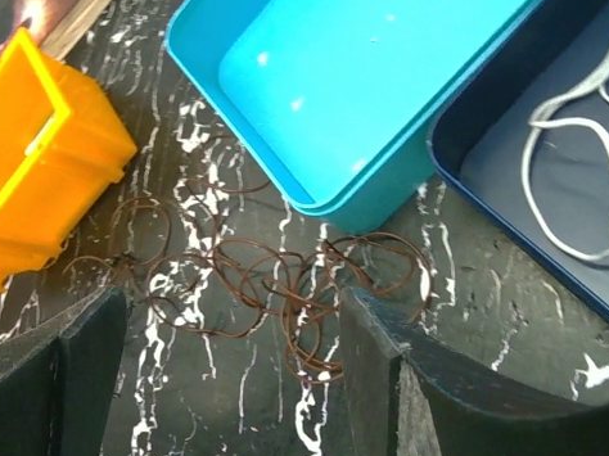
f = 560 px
closer to the fingers: the navy tray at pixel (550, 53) or the yellow bin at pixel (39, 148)

the navy tray

